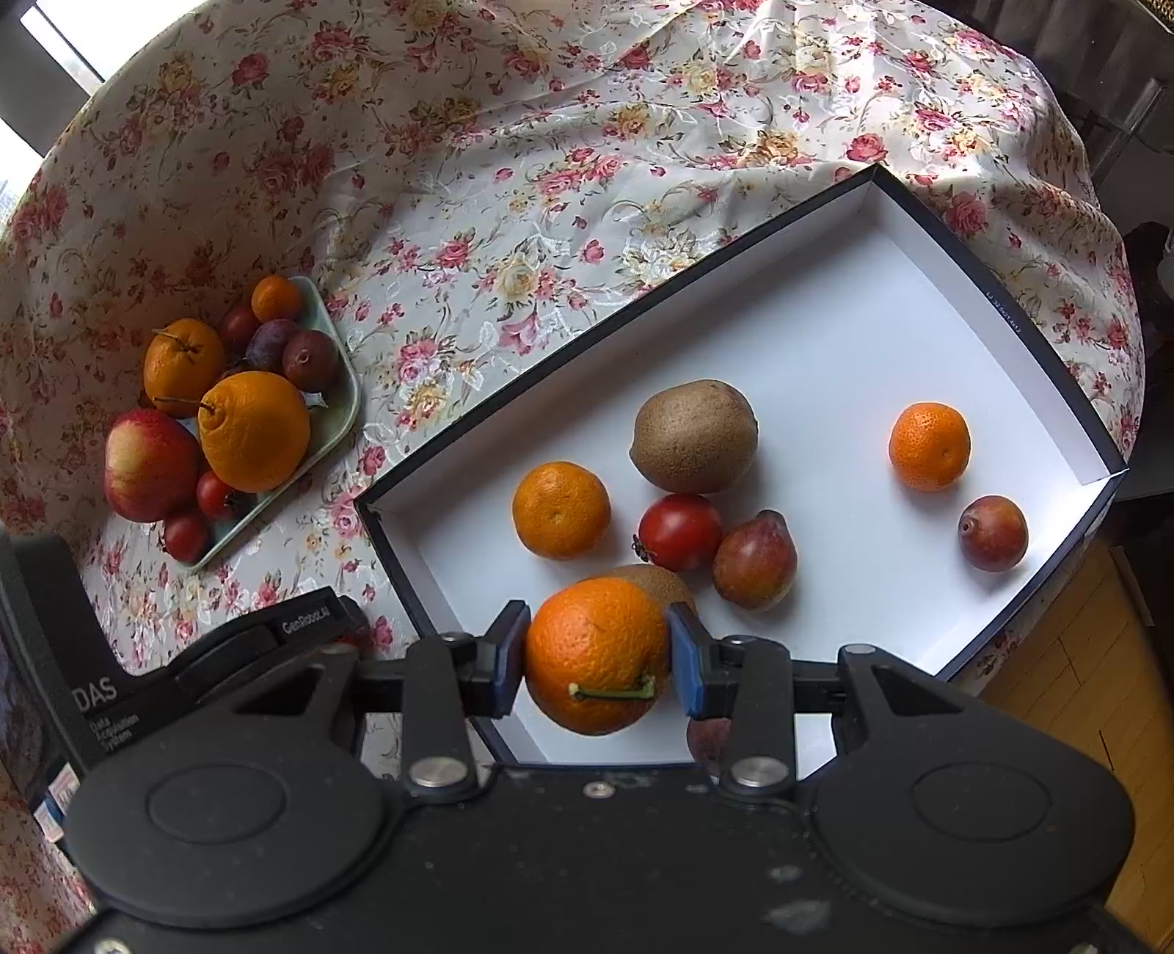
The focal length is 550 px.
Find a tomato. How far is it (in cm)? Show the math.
Location: (682, 530)
Endpoints: (643, 515), (716, 547)
Apparent size = √((716 - 643)² + (547 - 515)²) = 80 px
Physical size ≈ 3.4 cm
Depth = focal length · physical size / apparent size = 550 · 3.4 / 80 = 23.4 cm
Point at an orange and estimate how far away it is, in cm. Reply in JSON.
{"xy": [595, 638], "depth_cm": 11.8}
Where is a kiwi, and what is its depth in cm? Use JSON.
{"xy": [692, 437], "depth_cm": 21.4}
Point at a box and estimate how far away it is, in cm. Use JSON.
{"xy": [844, 310], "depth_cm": 26.3}
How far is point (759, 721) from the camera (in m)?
0.067
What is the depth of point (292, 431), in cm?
26.7
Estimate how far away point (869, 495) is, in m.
0.241
